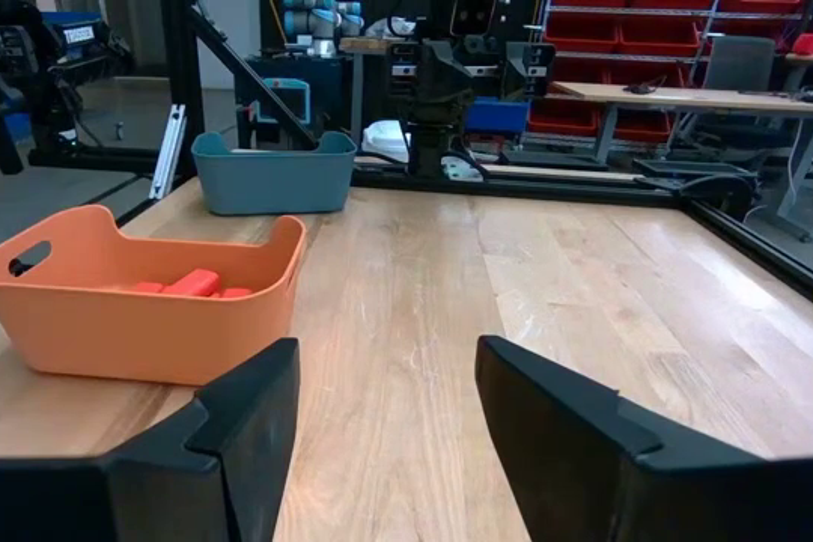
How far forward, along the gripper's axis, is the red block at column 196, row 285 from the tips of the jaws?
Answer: 26.4cm
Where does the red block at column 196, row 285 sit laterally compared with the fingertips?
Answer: 13.0cm left
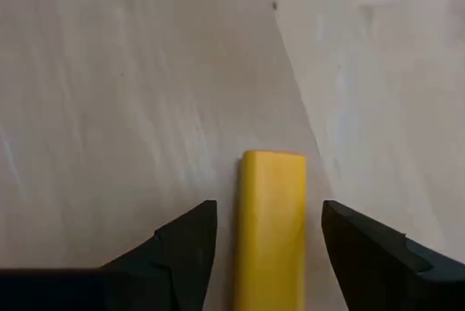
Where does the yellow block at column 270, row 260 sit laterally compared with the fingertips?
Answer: 0.2cm left
